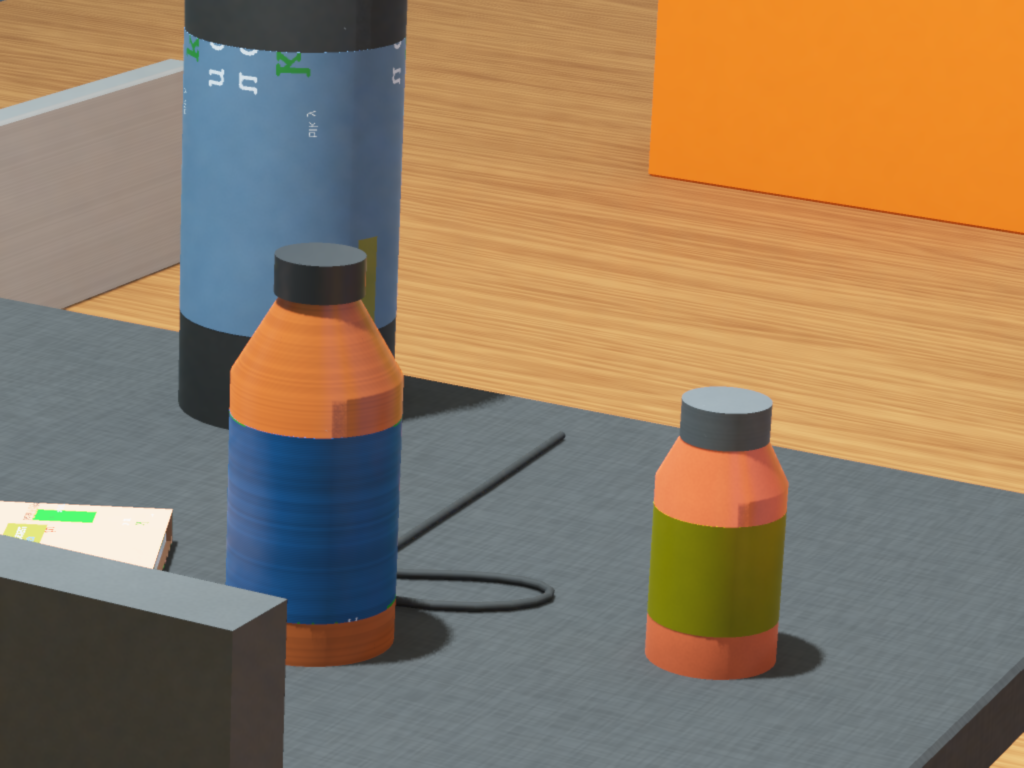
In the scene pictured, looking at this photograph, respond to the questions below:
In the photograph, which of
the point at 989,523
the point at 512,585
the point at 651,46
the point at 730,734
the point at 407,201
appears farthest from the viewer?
the point at 651,46

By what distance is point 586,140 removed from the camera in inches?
183.54

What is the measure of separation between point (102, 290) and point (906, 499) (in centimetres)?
256.7

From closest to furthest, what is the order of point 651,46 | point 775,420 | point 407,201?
point 775,420, point 407,201, point 651,46

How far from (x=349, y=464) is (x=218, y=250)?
25.8cm

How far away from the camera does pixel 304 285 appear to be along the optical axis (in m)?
1.098

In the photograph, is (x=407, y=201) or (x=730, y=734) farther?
(x=407, y=201)

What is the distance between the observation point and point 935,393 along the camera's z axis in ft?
11.772

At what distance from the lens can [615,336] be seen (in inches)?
147.31

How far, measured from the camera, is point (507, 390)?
3530 mm

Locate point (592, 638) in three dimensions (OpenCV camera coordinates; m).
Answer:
(0.027, 0.086, 1.158)

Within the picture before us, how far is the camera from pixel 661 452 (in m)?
1.357

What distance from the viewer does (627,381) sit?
358.0cm

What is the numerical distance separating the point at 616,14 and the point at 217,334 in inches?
167.49

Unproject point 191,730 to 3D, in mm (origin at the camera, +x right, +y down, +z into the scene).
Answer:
(-60, 65, 642)

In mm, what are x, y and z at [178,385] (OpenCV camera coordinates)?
(-136, 1, 1391)

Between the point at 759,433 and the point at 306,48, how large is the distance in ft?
0.959

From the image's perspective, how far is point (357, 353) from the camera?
110.3 cm

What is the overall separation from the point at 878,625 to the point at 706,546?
9.8cm

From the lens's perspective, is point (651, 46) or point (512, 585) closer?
point (512, 585)

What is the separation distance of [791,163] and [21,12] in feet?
4.987

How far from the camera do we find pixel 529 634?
1.159 m

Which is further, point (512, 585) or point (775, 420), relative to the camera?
point (775, 420)
